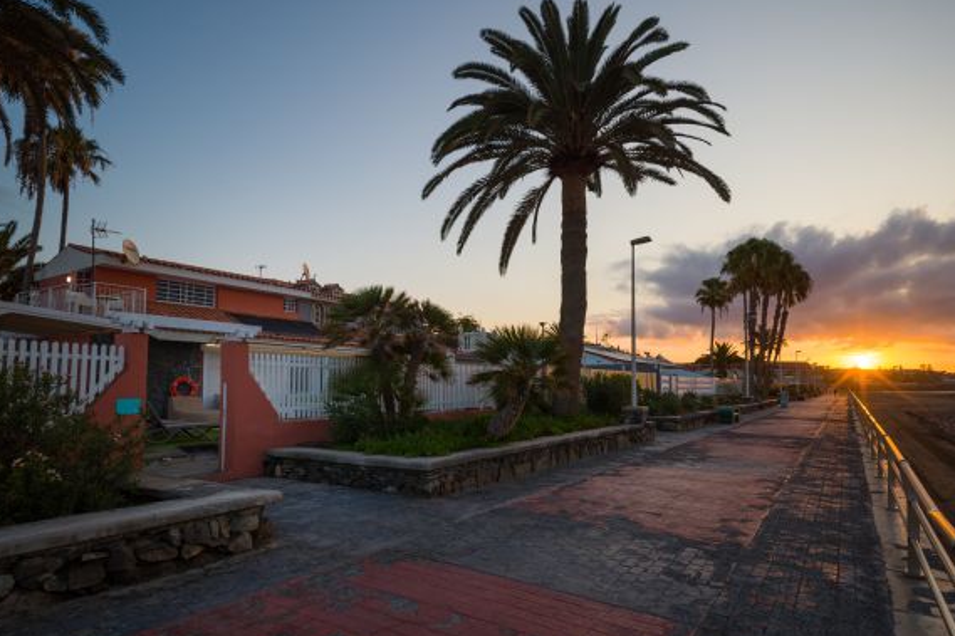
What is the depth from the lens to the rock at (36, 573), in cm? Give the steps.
Opposite edges: (14, 576), (63, 564)
True size across the view ≈ 38.5 cm
Size in the image = √((63 - 14)² + (576 - 564)²) = 50 px
Focal length ≈ 500 px
Distance = focal length × true size / size in the image = 500 × 38.5 / 50 = 385.0 cm
